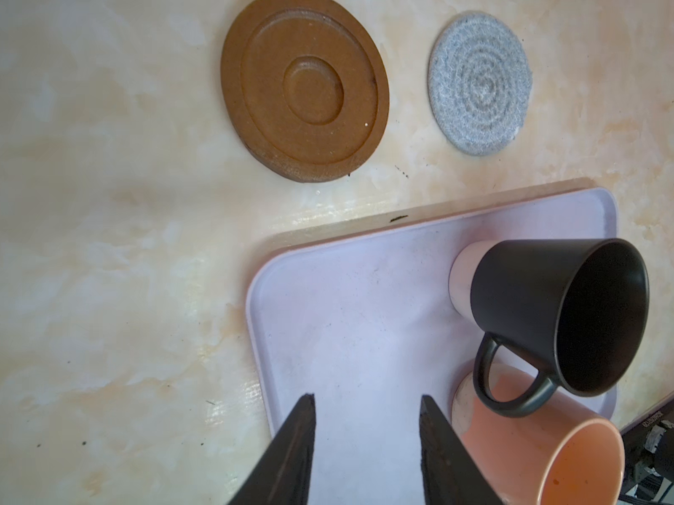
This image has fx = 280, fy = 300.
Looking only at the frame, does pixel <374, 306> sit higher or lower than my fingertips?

higher

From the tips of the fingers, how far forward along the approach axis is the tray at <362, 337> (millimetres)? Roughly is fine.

108 mm

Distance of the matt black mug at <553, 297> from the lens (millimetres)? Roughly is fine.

154 mm

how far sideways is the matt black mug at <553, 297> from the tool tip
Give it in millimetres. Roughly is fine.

103 mm right

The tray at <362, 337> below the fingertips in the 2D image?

no

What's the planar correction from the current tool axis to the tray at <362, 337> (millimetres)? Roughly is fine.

1 mm left, 71 mm down

